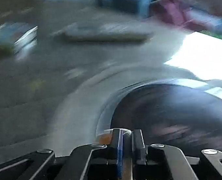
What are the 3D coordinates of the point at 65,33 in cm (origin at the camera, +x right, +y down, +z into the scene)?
(-8.3, -10.2, 43.1)

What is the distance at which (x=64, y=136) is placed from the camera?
247mm

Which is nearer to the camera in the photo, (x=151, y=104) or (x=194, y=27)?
(x=151, y=104)

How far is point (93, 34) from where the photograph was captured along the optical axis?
426 mm

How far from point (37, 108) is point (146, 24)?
13.70 inches

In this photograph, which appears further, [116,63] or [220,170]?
[116,63]

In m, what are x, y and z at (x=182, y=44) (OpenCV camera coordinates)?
(0.147, -0.093, 0.477)

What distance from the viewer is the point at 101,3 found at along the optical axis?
1159mm

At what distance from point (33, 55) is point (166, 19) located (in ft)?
3.679

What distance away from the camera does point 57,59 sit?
14.33 inches

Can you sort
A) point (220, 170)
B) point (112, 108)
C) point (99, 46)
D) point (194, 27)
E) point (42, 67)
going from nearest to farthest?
point (220, 170)
point (112, 108)
point (42, 67)
point (99, 46)
point (194, 27)

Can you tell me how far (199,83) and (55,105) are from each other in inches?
8.89

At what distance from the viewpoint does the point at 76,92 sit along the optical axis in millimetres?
310

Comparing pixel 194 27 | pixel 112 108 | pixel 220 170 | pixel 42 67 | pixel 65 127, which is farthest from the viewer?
pixel 194 27

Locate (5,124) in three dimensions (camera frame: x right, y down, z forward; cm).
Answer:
(-11.5, 3.8, 24.4)

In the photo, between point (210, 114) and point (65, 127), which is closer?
point (65, 127)

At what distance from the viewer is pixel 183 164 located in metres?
0.090

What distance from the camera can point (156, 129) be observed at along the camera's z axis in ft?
0.910

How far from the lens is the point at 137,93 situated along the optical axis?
1.068 ft

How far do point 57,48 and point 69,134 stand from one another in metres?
0.189

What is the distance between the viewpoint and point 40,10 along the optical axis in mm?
518

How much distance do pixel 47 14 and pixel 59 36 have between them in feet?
0.384

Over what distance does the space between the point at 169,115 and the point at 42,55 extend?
21.1 cm
